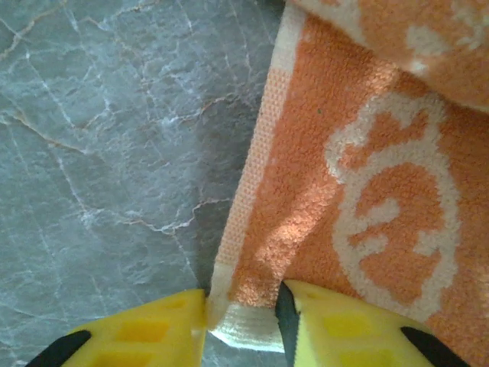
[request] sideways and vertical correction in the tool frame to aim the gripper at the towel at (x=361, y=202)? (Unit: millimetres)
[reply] Right by 33 millimetres, up by 30 millimetres
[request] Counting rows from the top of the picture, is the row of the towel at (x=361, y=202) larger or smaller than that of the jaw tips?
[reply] Smaller
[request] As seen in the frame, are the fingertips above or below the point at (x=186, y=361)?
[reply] Above
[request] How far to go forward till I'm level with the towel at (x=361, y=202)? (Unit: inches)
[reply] About 0.2 inches
